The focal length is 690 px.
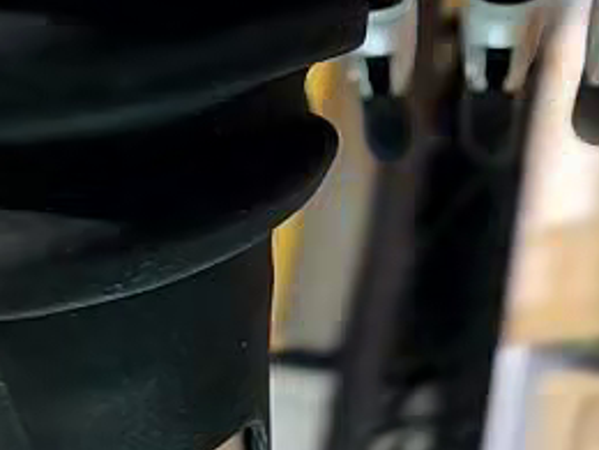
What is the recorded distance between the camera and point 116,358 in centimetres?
7.4

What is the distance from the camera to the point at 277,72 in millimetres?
63

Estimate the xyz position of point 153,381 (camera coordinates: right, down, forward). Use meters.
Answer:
(-0.015, 0.017, 0.077)

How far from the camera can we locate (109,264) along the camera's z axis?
0.202 feet

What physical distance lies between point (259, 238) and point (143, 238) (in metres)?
0.01

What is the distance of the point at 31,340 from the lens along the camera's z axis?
71mm

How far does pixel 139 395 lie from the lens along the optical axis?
0.08 m

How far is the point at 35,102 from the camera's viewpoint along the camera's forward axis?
52 mm

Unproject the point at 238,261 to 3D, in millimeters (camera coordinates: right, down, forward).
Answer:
(-6, 4, 75)

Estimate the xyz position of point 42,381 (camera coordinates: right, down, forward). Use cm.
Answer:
(-2.5, 1.6, 7.3)

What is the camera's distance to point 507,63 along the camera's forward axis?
0.571 ft

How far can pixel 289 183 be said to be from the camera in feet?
0.23

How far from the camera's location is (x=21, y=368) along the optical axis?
0.07 m
